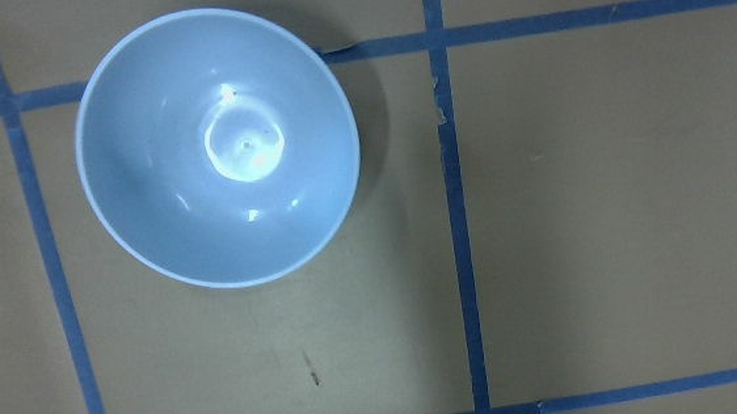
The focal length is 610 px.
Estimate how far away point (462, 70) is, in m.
0.345
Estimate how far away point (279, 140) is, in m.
0.348
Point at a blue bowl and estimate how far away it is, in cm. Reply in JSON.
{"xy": [217, 136], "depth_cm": 34.6}
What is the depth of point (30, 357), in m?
0.374
